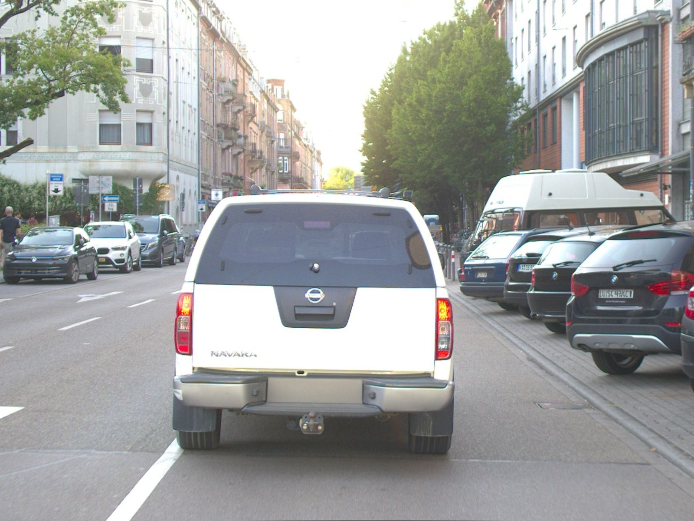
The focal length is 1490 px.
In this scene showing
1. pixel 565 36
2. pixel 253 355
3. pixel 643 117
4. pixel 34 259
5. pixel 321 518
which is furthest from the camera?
pixel 565 36

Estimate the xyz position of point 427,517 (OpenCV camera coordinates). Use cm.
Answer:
(44, 138, 806)

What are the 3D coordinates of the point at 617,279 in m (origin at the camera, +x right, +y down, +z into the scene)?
(2.63, 0.18, 14.43)

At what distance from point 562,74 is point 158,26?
20.4 metres

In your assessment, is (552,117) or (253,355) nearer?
(253,355)

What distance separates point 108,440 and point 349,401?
253 cm

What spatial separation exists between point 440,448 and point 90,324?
1350 cm

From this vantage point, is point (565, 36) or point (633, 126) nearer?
point (633, 126)

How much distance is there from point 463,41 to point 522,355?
193ft

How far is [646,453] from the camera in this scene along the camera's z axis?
10.7m

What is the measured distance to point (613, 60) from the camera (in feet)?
162

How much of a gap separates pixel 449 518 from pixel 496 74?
2435 inches

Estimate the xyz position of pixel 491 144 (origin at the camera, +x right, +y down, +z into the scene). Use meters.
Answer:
(6.77, -5.42, 69.66)

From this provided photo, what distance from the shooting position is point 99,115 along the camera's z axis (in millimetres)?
74937

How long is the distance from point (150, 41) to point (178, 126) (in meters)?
4.97

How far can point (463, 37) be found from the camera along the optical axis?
76.2 m

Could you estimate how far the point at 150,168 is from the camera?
74.9 m

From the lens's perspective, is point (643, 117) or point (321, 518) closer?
point (321, 518)

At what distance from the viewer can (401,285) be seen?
880 centimetres

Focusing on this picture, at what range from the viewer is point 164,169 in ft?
248

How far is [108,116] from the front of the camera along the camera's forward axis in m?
74.6

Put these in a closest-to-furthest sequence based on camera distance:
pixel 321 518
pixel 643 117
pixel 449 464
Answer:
pixel 321 518, pixel 449 464, pixel 643 117

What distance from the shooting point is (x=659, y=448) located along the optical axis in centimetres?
1080
